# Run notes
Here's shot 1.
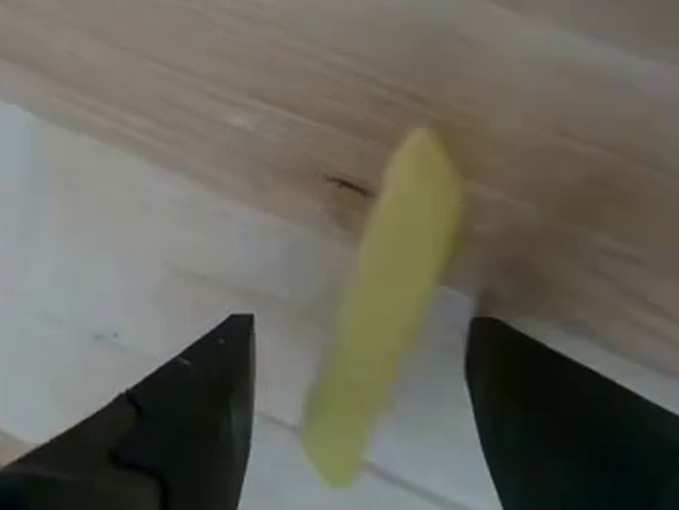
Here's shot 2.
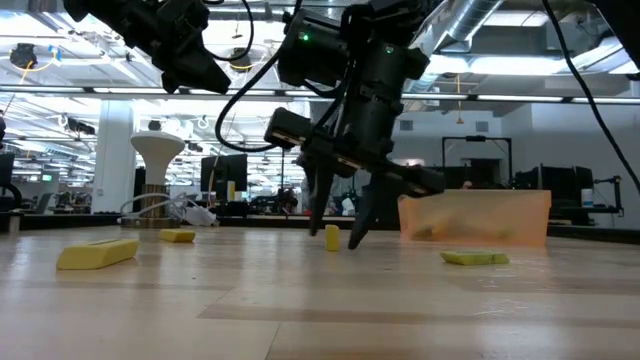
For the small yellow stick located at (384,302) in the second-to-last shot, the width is 15mm.
